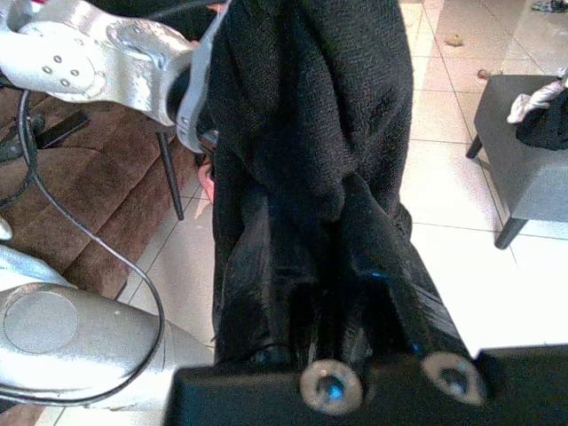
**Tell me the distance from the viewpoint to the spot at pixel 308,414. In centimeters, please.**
5.5 cm.

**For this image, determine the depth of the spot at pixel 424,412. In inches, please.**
2.1 in.

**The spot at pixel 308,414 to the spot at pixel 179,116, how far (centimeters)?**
19.7 cm.

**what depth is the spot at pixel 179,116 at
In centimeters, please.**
21.8 cm.

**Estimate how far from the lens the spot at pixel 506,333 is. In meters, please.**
0.861 m.

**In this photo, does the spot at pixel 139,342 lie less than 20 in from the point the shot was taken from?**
Yep.

